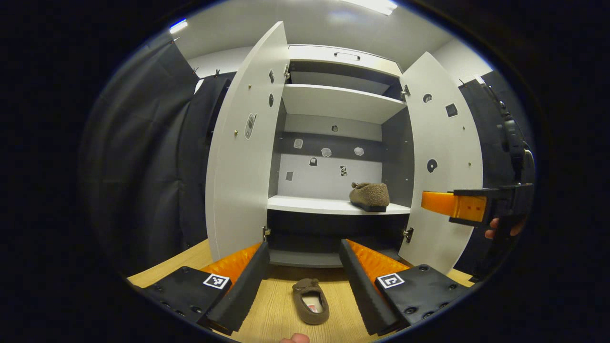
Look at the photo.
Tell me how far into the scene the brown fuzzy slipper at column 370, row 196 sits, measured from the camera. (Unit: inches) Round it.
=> 16 inches, roughly.
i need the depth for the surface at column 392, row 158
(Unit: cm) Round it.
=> I'd say 60 centimeters.
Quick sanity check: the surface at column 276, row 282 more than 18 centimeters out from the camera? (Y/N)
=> Y.
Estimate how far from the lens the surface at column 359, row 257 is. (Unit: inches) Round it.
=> The surface at column 359, row 257 sits about 4 inches away.
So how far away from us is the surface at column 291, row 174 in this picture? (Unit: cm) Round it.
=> That's 74 centimeters.
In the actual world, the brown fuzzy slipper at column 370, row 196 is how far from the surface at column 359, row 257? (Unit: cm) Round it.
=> Close to 33 centimeters.
